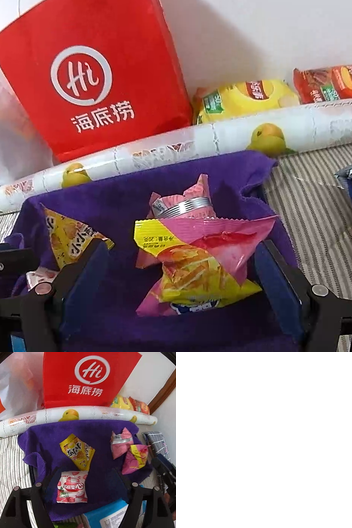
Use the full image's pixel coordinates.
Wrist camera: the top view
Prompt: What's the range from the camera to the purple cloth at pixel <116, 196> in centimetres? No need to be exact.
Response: The depth is 29 cm.

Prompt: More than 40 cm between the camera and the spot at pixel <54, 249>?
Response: nope

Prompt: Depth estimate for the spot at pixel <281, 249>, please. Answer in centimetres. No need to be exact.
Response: 17 cm or so.

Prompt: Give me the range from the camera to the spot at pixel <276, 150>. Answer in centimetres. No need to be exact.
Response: 26 cm.

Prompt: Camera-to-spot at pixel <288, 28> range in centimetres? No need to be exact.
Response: Estimated at 31 cm.

